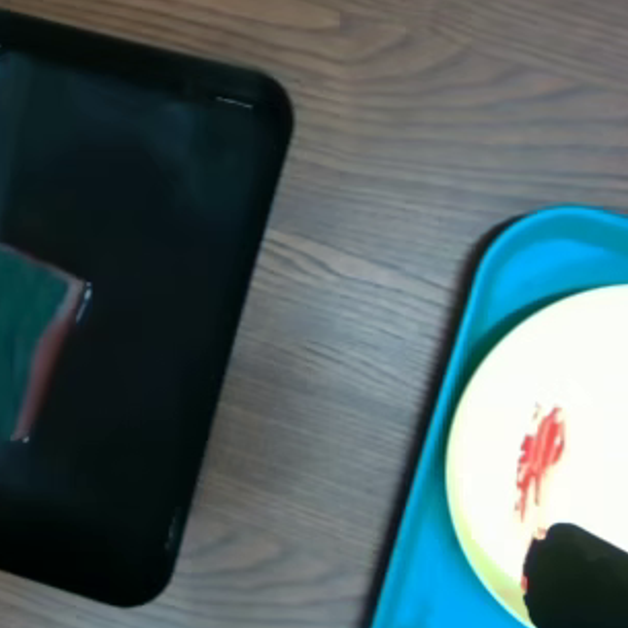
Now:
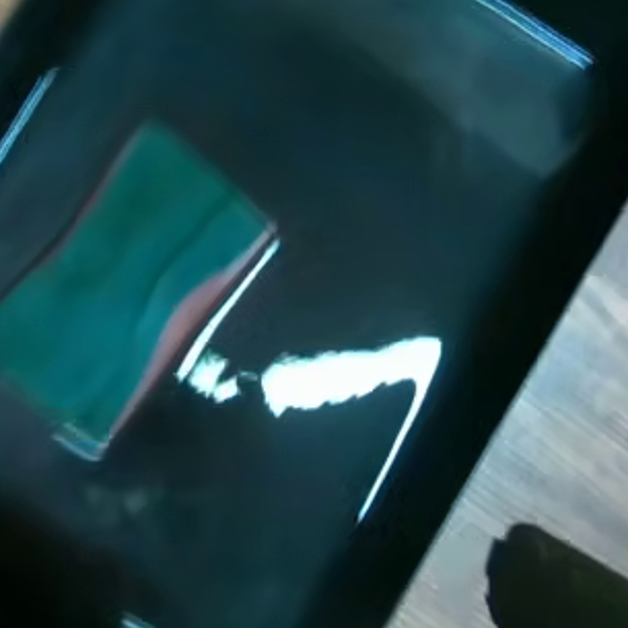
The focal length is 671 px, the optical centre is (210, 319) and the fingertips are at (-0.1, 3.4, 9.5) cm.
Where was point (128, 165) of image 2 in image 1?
out of view
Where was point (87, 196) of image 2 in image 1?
out of view
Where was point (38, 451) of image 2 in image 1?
out of view
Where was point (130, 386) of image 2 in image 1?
[19, 402]
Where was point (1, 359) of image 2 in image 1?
out of view
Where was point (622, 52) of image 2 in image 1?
[268, 103]
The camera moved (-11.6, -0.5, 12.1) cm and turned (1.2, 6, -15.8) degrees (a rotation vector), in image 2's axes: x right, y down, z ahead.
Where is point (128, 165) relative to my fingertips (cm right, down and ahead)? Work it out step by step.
Same point in image 1: out of view, so can't triangulate
Depth ≈ 20.9 cm
Right of the camera = (x - centre x) * depth / focal length = (128 - 210) * 20.9 / 671 = -2.6 cm
Down from the camera = (y - centre y) * depth / focal length = (165 - 319) * 20.9 / 671 = -4.8 cm
From the fingertips = (right, down, depth) - fingertips = (-2.6, -4.8, 20.9) - (-0.1, 3.4, 9.5) = (-2.5, -8.2, 11.4) cm
If I closed now, would that point be between the fingertips? no
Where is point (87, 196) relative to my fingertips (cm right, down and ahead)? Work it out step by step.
Same point in image 1: out of view, so can't triangulate
Depth ≈ 21.0 cm
Right of the camera = (x - centre x) * depth / focal length = (87 - 210) * 21.0 / 671 = -3.8 cm
Down from the camera = (y - centre y) * depth / focal length = (196 - 319) * 21.0 / 671 = -3.8 cm
From the fingertips = (right, down, depth) - fingertips = (-3.8, -3.8, 21.0) - (-0.1, 3.4, 9.5) = (-3.7, -7.2, 11.5) cm
If I closed now, would that point be between the fingertips? no
